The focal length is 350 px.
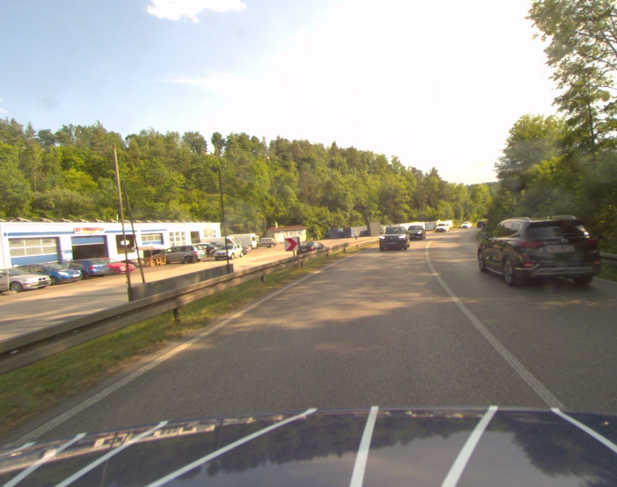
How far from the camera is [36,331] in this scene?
11582 mm

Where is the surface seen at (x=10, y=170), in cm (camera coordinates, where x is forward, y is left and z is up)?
(6769, 4687, 1216)

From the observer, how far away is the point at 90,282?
2657cm

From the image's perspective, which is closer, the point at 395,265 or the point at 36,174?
the point at 395,265

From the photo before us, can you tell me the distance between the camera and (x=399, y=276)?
38.0ft

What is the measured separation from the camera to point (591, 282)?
5.22 meters

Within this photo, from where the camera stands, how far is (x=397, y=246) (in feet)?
76.0

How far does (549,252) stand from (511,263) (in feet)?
5.83

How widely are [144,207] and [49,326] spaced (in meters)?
74.2

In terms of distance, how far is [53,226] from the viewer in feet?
103

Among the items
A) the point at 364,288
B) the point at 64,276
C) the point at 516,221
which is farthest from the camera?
the point at 64,276

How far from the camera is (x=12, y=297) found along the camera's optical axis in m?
22.1

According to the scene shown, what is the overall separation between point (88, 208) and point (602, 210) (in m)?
81.1

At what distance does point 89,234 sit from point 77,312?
22.8m

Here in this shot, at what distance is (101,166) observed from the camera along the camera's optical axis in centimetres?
8812

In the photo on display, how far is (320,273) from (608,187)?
41.3 feet

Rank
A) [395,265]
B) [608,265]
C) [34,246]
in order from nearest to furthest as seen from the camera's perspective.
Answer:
[608,265]
[395,265]
[34,246]

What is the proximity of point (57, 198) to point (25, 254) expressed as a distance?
166 ft

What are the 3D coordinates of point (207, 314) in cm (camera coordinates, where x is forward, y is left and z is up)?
(827, 205, -152)

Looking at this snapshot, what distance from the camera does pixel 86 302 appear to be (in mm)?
17090

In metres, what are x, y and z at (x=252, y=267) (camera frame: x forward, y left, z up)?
(26.19, 3.57, -1.67)

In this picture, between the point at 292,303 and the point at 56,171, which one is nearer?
the point at 292,303

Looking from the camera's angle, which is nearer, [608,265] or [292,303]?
[608,265]
